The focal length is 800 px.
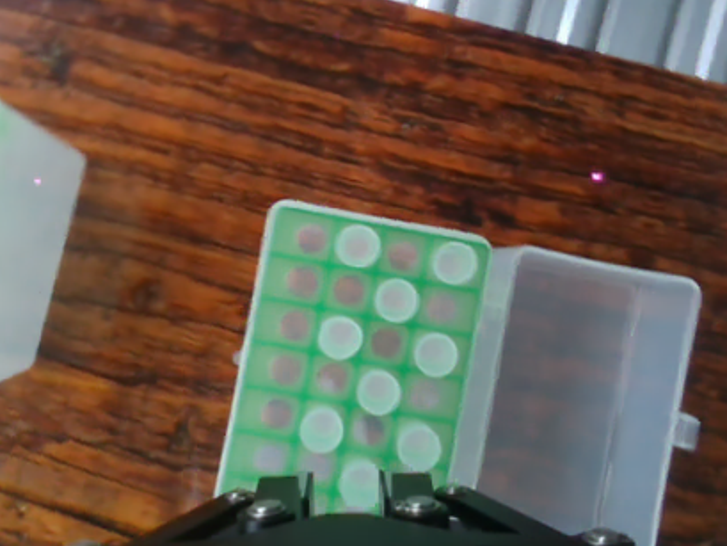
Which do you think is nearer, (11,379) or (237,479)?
(237,479)

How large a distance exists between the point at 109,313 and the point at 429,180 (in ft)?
0.613

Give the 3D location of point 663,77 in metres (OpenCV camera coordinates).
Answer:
(0.165, -0.107, 0.442)

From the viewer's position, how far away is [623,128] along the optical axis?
1.448ft

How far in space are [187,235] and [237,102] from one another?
0.252ft

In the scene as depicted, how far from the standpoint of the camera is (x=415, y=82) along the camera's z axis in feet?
1.432

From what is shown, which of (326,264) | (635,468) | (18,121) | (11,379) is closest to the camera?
(326,264)

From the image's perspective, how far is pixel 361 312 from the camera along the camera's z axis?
11.69 inches

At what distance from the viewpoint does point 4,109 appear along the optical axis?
0.310 metres

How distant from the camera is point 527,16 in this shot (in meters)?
0.442

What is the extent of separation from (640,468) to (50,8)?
1.232 ft

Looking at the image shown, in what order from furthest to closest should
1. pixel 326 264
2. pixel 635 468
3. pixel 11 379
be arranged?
pixel 11 379 → pixel 635 468 → pixel 326 264

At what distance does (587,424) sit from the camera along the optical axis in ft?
1.435

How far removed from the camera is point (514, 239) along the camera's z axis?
43.9 centimetres

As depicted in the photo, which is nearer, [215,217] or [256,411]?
[256,411]

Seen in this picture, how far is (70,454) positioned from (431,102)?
0.271 m

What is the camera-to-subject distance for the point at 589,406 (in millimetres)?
438

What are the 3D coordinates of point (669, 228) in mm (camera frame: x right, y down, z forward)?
(168, -24, 443)

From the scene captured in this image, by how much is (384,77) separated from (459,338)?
0.634 feet

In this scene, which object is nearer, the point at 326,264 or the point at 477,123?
the point at 326,264

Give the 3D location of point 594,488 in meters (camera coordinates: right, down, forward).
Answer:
(0.124, 0.116, 0.436)

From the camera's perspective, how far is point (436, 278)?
297 mm

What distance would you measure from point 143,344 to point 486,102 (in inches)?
8.95
